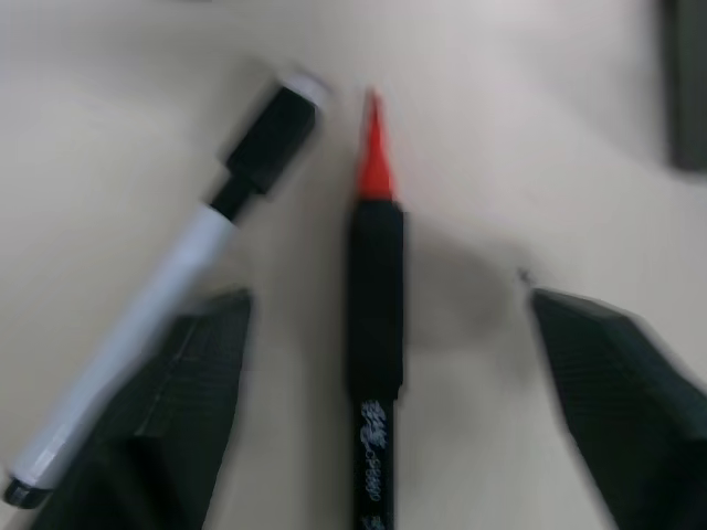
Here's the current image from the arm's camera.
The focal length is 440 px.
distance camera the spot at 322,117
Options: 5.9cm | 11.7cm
11.7cm
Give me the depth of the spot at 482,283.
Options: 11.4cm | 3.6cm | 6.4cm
11.4cm
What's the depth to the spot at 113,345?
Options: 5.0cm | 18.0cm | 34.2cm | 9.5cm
9.5cm
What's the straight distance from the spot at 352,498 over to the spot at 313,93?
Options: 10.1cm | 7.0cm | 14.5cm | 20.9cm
10.1cm
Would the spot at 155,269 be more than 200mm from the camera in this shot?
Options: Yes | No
No
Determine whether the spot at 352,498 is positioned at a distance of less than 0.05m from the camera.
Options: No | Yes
No
